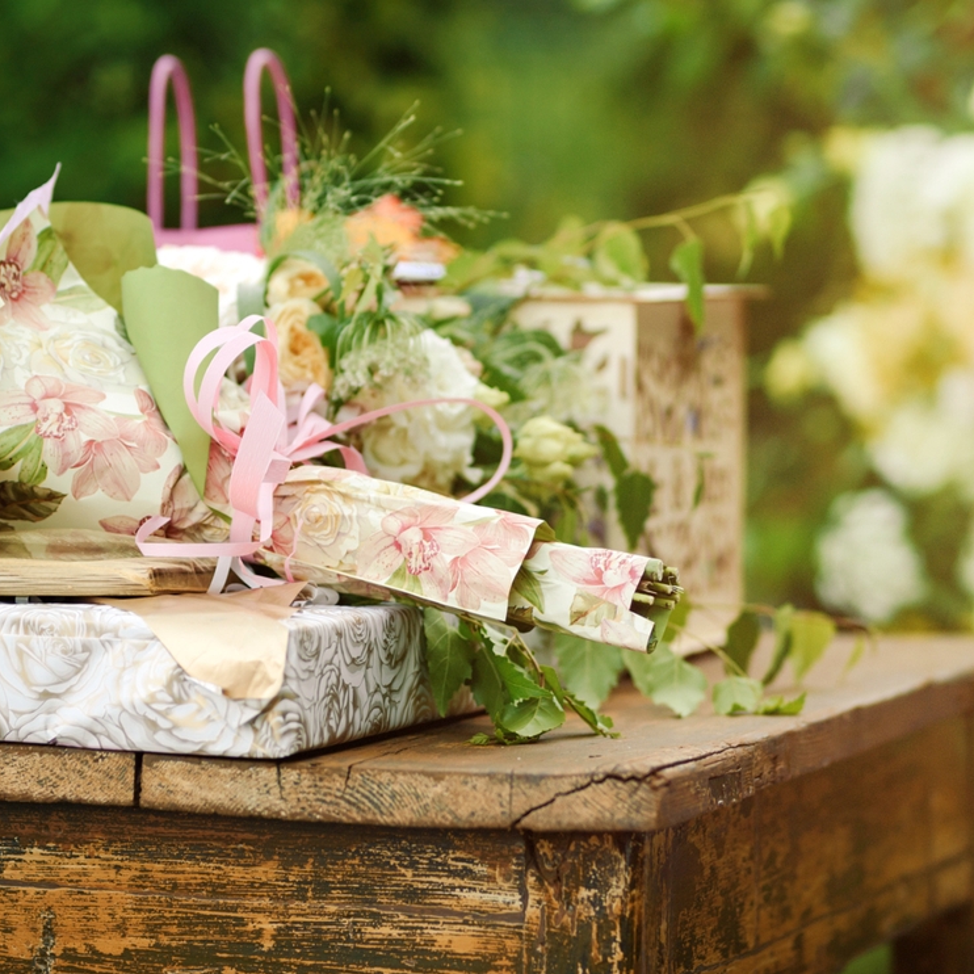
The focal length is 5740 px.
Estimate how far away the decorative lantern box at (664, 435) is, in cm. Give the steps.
Edge pixels: (678, 284), (678, 650)
Physical size ≈ 23.0 cm
Size in pixels = 650 - 284 = 366 px
Depth = focal length * physical size / size in pixels = 5740 * 23.0 / 366 = 360.7 cm
